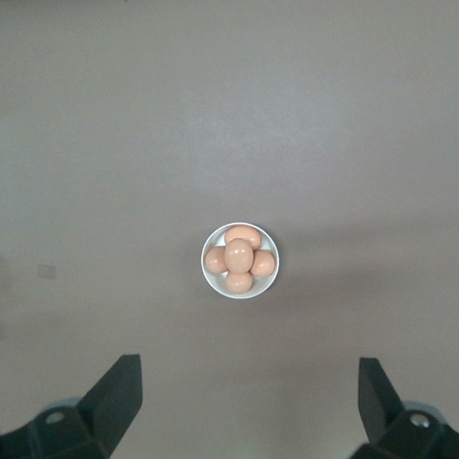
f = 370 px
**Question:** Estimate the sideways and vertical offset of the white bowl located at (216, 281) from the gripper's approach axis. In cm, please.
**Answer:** In the gripper's own frame, pointing the fingers straight at the white bowl located at (216, 281) calls for a shift of 8.1 centimeters left and 6.8 centimeters down.

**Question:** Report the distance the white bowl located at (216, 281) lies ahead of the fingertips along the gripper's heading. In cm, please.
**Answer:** Around 41.3 centimeters forward.

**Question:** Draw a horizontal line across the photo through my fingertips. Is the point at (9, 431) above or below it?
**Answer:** In the photo, the point at (9, 431) is below the fingertips.

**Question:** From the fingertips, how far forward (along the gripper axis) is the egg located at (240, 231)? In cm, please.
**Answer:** About 40.7 centimeters.

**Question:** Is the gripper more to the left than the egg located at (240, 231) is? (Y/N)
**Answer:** N

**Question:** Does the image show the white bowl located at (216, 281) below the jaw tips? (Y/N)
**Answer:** N.

